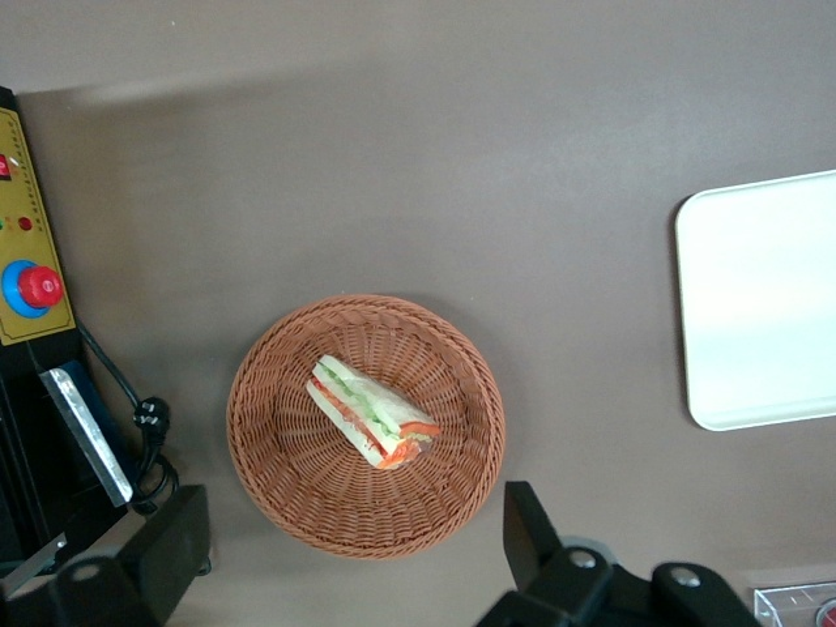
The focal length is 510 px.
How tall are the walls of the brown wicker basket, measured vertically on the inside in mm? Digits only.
50
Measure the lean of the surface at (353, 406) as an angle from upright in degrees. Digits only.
44
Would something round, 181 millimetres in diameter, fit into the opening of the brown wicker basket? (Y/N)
Y
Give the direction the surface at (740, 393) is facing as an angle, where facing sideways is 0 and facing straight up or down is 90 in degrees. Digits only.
90
